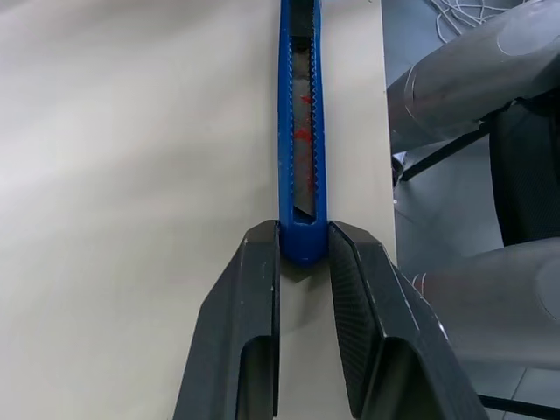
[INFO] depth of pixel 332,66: 0.141 metres.
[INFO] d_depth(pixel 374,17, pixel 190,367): 0.096 metres.
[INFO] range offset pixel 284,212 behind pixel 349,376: 0.024 metres.
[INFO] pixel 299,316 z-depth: 0.100 metres.
